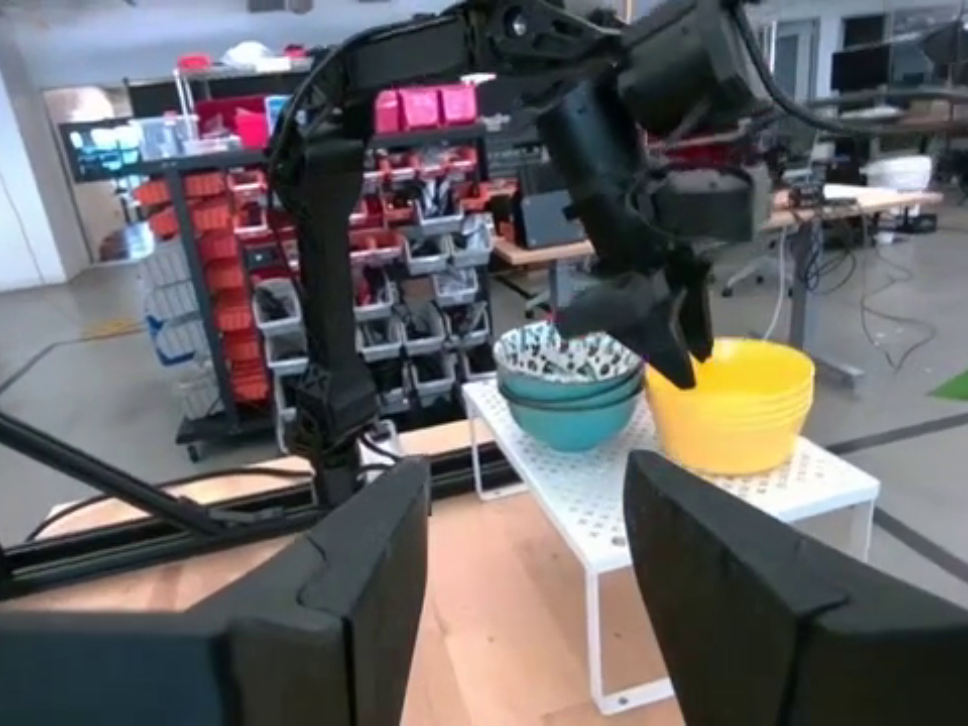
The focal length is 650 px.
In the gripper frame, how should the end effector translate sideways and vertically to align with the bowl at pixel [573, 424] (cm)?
right by 7.6 cm; down by 16.0 cm
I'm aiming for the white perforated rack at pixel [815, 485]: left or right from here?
right
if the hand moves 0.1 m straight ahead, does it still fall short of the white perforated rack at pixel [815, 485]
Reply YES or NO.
YES
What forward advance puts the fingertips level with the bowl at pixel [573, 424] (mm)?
355 mm
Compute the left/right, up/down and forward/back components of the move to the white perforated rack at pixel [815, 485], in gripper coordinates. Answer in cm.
right by 23.9 cm; down by 18.2 cm; forward by 30.3 cm
